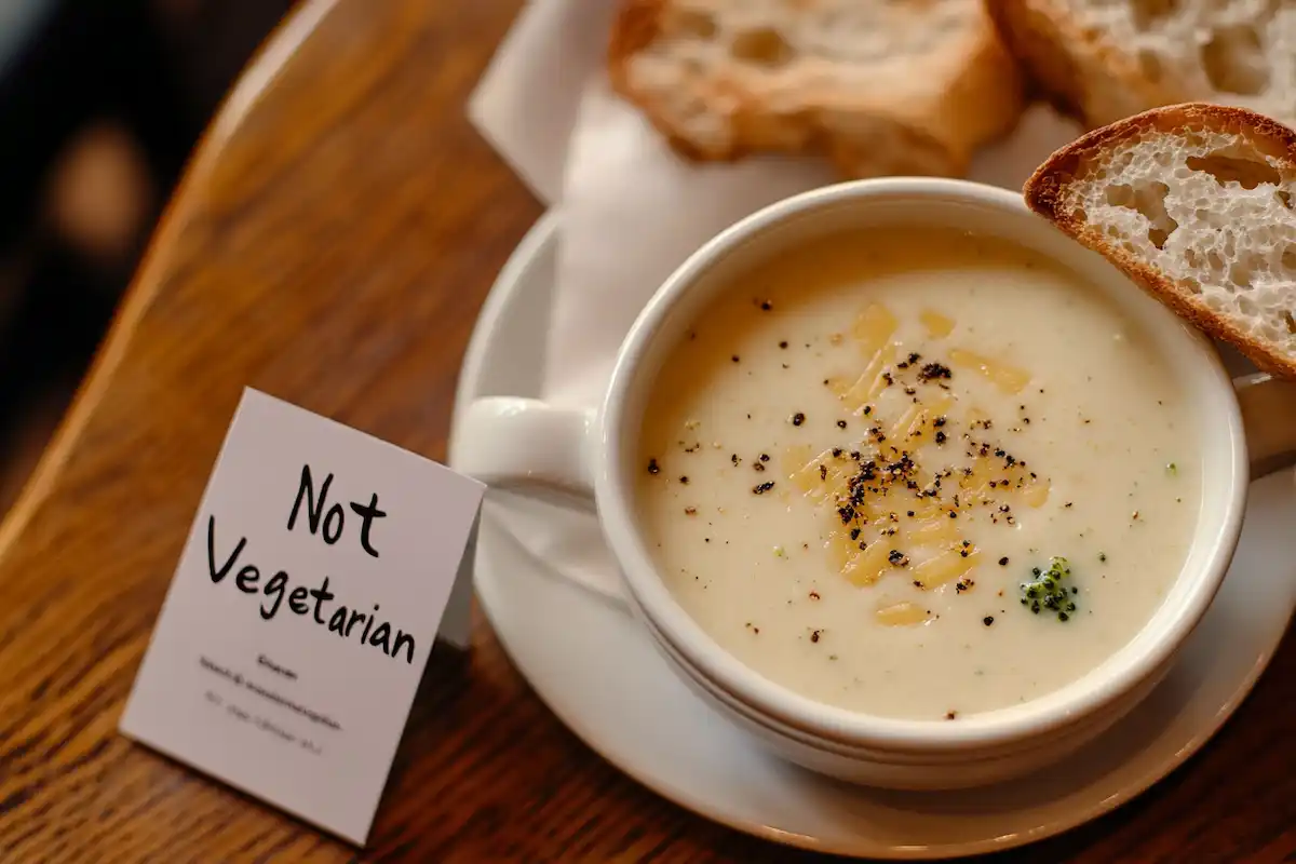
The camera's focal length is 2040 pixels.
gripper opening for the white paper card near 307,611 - 5.5 centimetres
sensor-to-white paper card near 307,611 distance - 37.9 centimetres
